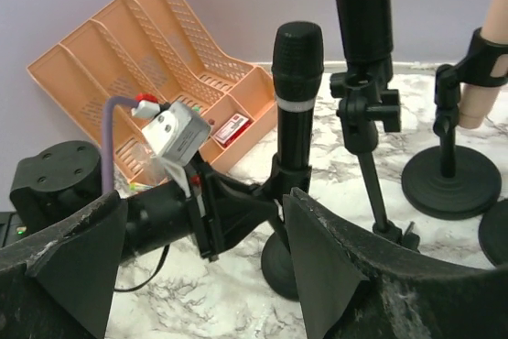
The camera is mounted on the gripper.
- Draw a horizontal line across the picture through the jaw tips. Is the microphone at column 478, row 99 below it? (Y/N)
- N
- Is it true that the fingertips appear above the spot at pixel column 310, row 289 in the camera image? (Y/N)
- Y
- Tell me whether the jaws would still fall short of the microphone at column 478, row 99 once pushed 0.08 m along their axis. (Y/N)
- Y
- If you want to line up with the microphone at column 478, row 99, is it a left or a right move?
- right
